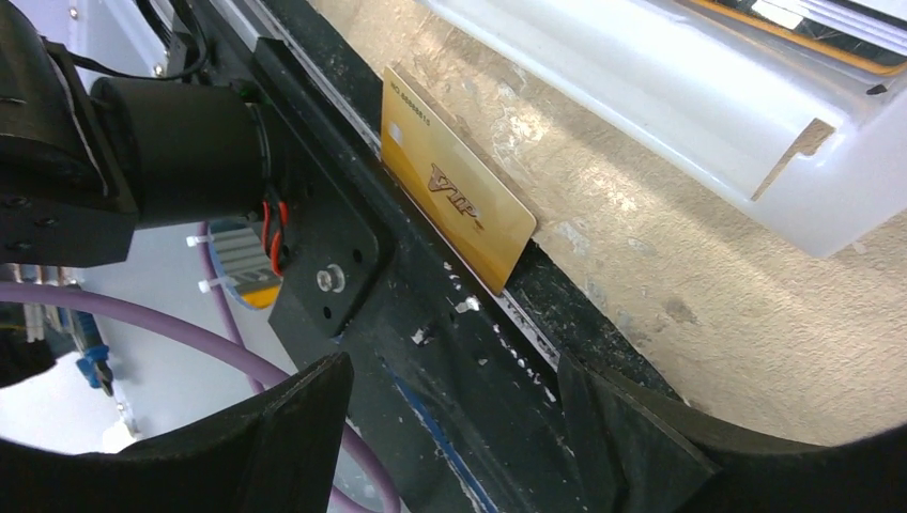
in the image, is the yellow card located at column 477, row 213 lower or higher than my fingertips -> higher
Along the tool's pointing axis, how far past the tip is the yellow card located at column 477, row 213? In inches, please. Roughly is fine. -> approximately 2 in
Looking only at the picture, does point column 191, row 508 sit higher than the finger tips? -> no
